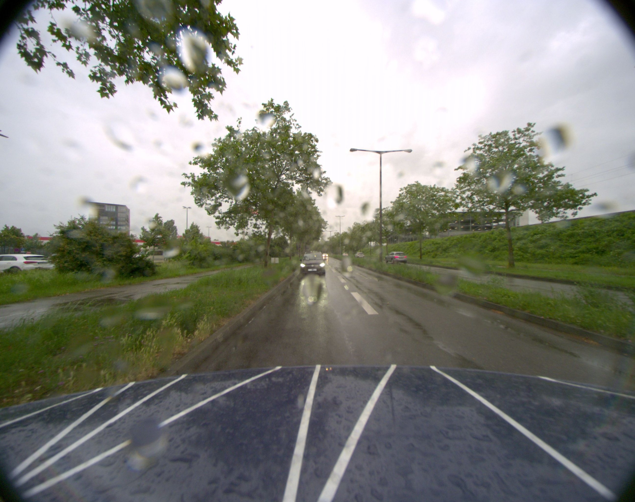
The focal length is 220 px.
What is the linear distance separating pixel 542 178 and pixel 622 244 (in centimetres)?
1545

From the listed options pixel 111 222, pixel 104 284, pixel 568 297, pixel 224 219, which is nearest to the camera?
pixel 568 297

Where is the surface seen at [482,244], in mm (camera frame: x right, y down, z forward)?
(28698, -1610, 38967)

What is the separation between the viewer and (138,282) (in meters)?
12.2

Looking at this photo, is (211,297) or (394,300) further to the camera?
(211,297)

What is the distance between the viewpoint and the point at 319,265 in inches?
619

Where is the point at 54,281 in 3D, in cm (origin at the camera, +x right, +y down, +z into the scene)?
(-1185, 125, 1001)

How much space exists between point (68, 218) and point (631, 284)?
87.0ft

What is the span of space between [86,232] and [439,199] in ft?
107

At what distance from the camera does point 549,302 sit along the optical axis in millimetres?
5860

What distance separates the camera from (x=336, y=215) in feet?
174

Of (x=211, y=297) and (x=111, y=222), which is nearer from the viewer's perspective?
(x=211, y=297)

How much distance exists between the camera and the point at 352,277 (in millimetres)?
13854

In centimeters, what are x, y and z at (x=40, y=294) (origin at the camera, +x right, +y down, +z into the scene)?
(-1060, 157, 850)

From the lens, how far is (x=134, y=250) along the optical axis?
1332 centimetres

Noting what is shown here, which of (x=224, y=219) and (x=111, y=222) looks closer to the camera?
(x=111, y=222)

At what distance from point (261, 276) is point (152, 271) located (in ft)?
29.4

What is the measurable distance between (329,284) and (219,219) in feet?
34.3

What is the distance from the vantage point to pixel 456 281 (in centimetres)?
927

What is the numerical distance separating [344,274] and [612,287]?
1260 cm

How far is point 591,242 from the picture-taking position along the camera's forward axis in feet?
76.1

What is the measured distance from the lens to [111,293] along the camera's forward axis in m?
9.38

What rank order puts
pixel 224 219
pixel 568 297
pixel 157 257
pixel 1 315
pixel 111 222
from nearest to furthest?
pixel 568 297, pixel 1 315, pixel 111 222, pixel 224 219, pixel 157 257
